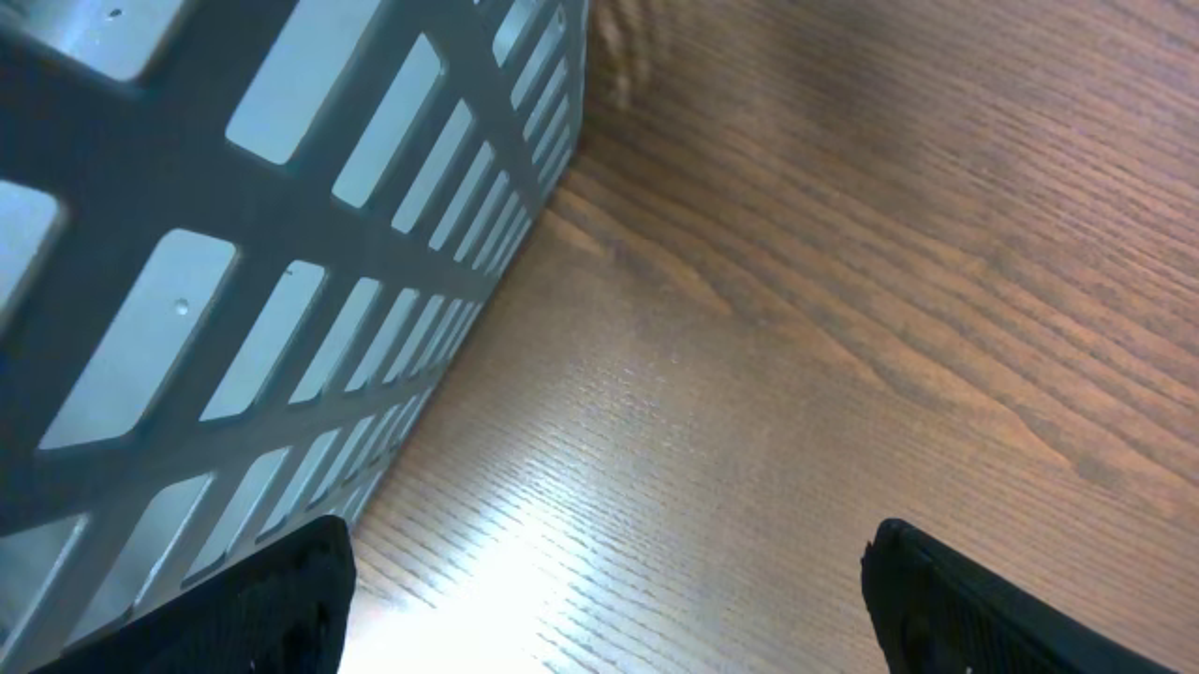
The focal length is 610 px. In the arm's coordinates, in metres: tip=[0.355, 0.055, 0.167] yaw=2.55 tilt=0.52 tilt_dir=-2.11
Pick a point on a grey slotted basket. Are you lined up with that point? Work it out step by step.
Grey slotted basket: at (265, 227)
Spot straight below the gripper: (610, 440)
Error right in the picture ~ -0.045 m
Error up in the picture ~ 0.047 m
Picture right, in the arm's axes = (cos(yaw), sin(yaw)) = (cos(2.55), sin(2.55)) = (-0.830, 0.558)
Picture up, in the arm's axes = (-sin(yaw), cos(yaw)) = (-0.558, -0.830)
Move = error right * picture right + error up * picture up = -0.045 * (-0.830, 0.558) + 0.047 * (-0.558, -0.830) = (0.011, -0.064) m
Target = tip + move = (0.355, 0.055) + (0.011, -0.064) = (0.366, -0.009) m
Distance to move = sqrt(0.011**2 + (-0.064)**2) = 0.065 m
Lined up (within 0.02 m)? 0.065 >= 0.02, so no
